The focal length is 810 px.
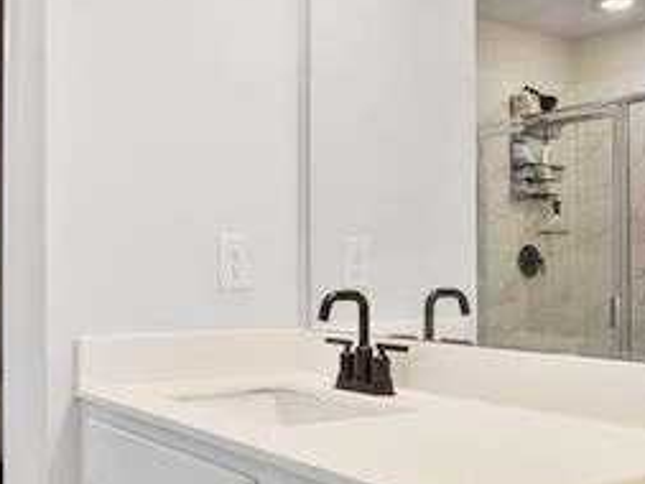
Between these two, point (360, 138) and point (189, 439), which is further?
point (360, 138)

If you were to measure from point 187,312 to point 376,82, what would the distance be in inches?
26.8

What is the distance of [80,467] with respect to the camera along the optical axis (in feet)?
5.07

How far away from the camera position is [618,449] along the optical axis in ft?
3.75

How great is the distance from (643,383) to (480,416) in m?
0.26

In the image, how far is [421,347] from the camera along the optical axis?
1.69 m

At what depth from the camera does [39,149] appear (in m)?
1.55

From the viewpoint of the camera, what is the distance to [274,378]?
1.76 m

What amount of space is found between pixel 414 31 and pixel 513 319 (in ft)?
2.26

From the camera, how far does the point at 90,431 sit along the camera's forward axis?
1504mm

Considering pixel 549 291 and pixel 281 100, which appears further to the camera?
pixel 281 100

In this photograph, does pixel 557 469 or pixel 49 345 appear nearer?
pixel 557 469

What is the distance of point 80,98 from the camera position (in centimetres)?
158

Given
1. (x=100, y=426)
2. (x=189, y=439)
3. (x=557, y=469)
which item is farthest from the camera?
(x=100, y=426)

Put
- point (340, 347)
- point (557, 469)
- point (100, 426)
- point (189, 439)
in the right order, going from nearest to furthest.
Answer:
1. point (557, 469)
2. point (189, 439)
3. point (100, 426)
4. point (340, 347)

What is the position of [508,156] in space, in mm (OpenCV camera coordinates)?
(354, -163, 1620)

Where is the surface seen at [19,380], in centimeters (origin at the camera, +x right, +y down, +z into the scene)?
(-63, 29, 163)

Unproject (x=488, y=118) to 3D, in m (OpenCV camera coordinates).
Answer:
(0.32, -0.24, 1.64)

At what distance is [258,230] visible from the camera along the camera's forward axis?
185 cm

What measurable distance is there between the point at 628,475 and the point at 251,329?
99 cm

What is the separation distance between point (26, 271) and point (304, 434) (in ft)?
2.44

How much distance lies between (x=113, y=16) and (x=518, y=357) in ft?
3.40

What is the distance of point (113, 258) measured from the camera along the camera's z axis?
1.61 meters
